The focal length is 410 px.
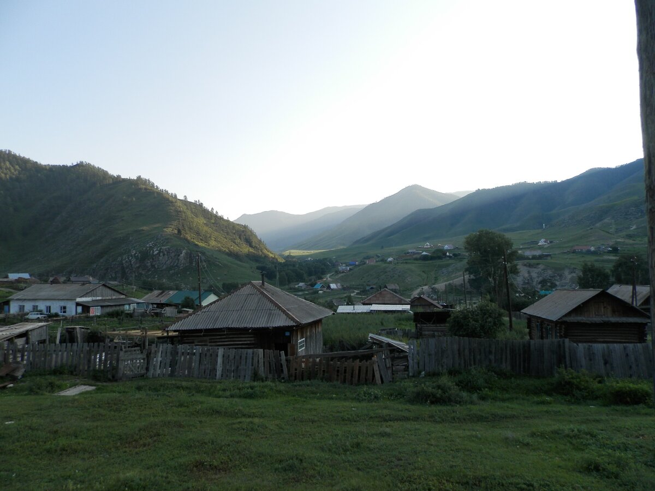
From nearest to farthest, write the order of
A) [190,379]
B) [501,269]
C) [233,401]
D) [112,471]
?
[112,471] < [233,401] < [190,379] < [501,269]

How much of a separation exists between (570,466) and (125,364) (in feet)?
47.6

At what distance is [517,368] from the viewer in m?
15.3

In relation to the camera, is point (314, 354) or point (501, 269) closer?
point (314, 354)

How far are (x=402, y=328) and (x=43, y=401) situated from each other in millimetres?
32244

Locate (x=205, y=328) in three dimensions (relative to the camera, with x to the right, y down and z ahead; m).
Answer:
(-5.43, 3.71, 18.36)

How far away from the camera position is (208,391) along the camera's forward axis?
42.3ft

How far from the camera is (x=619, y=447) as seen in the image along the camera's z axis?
7.37 m

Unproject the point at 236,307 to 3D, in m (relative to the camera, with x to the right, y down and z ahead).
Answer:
(-4.29, 2.95, 19.45)

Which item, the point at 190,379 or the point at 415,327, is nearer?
the point at 190,379

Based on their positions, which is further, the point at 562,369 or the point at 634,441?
the point at 562,369

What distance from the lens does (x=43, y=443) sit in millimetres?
7996

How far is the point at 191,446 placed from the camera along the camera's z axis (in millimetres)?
7637

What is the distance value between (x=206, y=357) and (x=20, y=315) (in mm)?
49218

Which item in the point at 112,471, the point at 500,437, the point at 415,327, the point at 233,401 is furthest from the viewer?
the point at 415,327

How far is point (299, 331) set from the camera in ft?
65.3

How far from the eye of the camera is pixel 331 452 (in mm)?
7312

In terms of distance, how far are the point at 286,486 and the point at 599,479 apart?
4.61 meters

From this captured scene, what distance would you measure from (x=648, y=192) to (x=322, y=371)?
38.3 feet

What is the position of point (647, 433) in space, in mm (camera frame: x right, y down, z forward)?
(6287, 3693, 8094)

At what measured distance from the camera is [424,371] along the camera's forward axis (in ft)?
50.4

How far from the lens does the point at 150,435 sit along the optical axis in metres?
8.33

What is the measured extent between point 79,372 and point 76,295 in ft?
168
